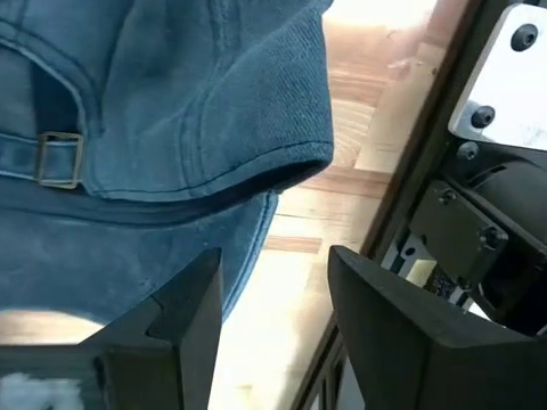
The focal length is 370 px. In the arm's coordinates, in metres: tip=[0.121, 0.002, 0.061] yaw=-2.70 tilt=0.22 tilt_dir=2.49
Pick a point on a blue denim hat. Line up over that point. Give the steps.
Blue denim hat: at (106, 124)
Spot straight below the gripper: (271, 214)
Offset right in the image ≈ -0.061 m
Offset up in the image ≈ 0.022 m
Image right, in the arm's axes = (cos(yaw), sin(yaw)) = (cos(-2.70), sin(-2.70)) = (-0.904, -0.427)
Image up, in the arm's axes = (-sin(yaw), cos(yaw)) = (0.427, -0.904)
Move = offset right · image right + offset up · image up = -0.061 · (-0.904, -0.427) + 0.022 · (0.427, -0.904) = (0.065, 0.006) m
Goal = tip + move = (0.121, 0.002) + (0.065, 0.006) = (0.186, 0.008) m
Distance to move = √(0.065² + 0.006²) = 0.065 m
Lined up before the move (within 0.02 m)? 0.065 ≥ 0.02, so no
